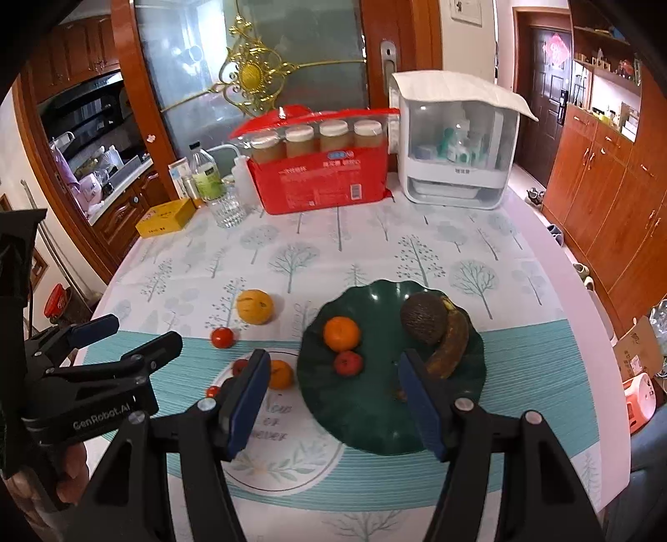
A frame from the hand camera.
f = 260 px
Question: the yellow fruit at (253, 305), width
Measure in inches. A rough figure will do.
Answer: My estimate is 2 inches.

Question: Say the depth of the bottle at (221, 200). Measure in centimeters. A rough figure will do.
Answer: Depth: 52 centimeters.

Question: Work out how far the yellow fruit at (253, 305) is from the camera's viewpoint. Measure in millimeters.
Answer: Looks like 347 millimeters.

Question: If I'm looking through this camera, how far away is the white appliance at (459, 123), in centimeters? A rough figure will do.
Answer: It's 39 centimeters away.

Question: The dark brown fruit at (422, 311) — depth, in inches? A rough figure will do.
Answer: It's roughly 12 inches from the lens.

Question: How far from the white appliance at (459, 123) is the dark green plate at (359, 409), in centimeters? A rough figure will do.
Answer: They're about 53 centimeters apart.

